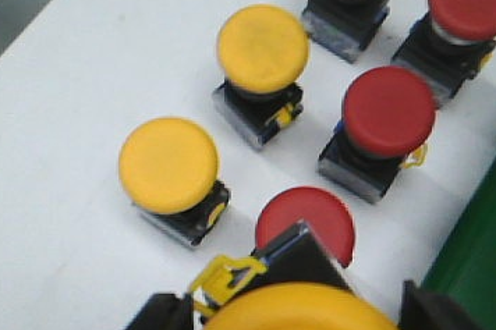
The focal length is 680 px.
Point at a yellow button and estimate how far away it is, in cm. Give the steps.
Pixel: (262, 39)
Edges: (218, 48), (307, 48)
Apparent size = 307 - 218 = 89 px
Physical size ≈ 3.6 cm
Depth = focal length · physical size / apparent size = 680 · 3.6 / 89 = 27.5 cm
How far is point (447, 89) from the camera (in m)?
0.335
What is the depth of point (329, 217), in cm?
25.9
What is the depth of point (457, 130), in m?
0.353
